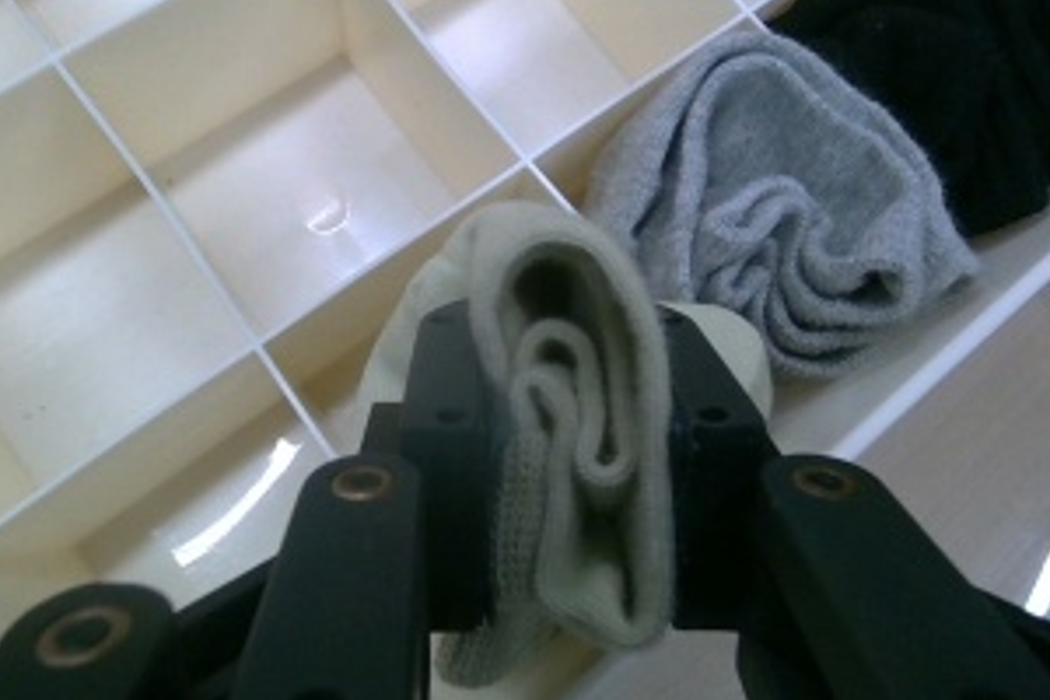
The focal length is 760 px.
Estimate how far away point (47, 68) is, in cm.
13.1
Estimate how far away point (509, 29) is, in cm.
19.6
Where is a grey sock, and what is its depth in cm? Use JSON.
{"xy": [764, 197], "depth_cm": 12.8}
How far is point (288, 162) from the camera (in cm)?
18.2
